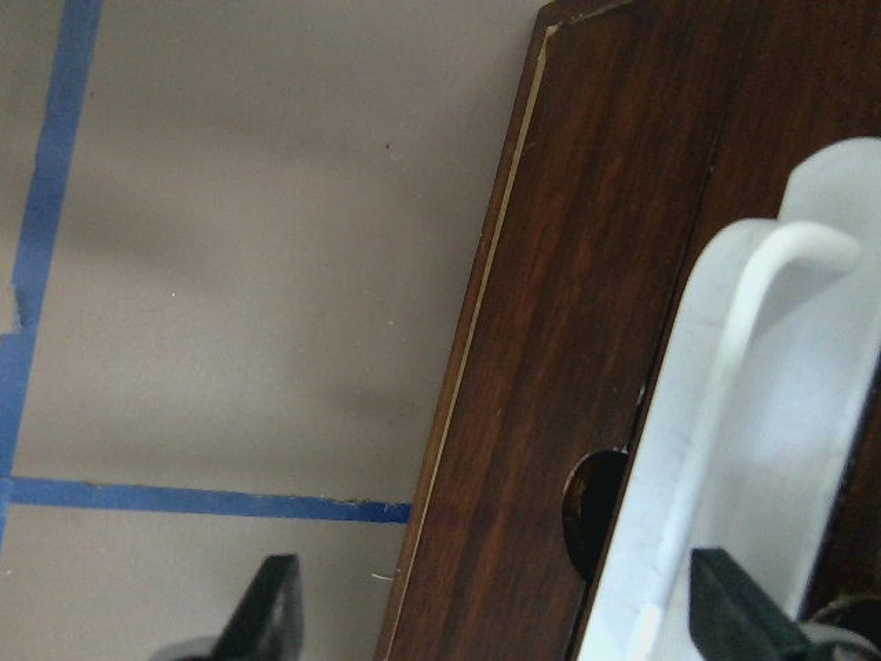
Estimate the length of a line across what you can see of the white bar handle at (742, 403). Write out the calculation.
Actual span ≈ 3.7 cm
Opposite edges: (658, 379), (854, 437)
Span in the image = √((854 - 658)² + (437 - 379)²) = 204 px
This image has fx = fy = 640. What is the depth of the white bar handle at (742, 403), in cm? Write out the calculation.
Distance = focal length × actual span / span in the image = 640 × 3.7 / 204 = 11.6 cm
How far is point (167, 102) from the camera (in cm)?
21.5
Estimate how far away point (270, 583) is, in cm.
13.0
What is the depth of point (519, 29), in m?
0.265
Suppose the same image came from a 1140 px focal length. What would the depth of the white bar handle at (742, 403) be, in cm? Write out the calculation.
Distance = focal length × actual span / span in the image = 1140 × 3.7 / 204 = 20.7 cm
